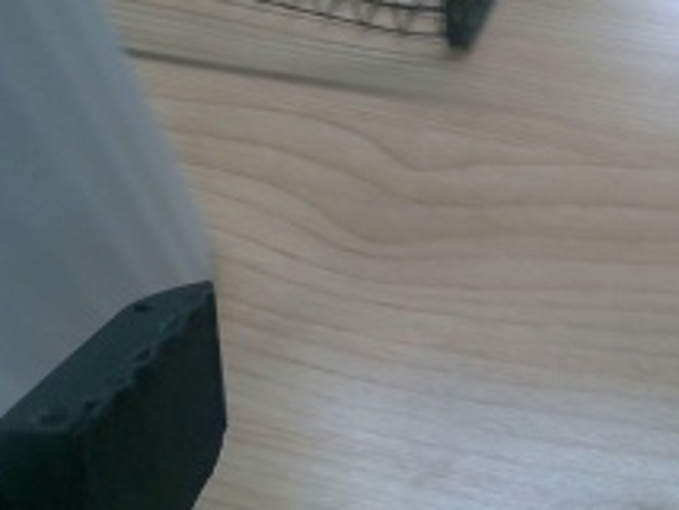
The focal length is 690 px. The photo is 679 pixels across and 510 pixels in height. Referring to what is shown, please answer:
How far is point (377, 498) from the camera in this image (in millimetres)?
130

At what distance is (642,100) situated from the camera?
7.16 inches

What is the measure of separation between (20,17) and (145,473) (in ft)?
0.20

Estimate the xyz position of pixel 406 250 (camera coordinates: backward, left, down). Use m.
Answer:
(-0.164, -0.016, -0.001)

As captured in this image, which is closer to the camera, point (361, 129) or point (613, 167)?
point (613, 167)

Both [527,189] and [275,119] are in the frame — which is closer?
[527,189]

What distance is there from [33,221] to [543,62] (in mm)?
147

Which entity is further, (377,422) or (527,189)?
(527,189)

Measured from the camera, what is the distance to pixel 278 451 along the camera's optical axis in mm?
139

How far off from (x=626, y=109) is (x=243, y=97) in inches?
4.25

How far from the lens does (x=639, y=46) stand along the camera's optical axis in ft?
0.64

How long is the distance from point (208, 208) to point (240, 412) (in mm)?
59

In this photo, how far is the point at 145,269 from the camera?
0.13 metres

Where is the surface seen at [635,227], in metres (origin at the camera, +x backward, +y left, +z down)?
(-0.157, -0.070, -0.007)

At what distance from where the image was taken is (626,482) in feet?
0.40

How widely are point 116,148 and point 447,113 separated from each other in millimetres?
100

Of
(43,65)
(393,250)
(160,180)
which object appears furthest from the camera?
(393,250)

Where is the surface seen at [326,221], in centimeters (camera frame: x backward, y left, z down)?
(-17.4, 0.3, -0.8)

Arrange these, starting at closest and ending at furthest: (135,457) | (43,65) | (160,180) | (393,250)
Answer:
(135,457), (43,65), (160,180), (393,250)

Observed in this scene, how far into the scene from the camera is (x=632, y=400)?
0.434 ft

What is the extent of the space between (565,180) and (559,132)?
0.02m

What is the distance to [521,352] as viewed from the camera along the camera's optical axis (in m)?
0.14

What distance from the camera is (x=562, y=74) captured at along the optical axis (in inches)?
7.58
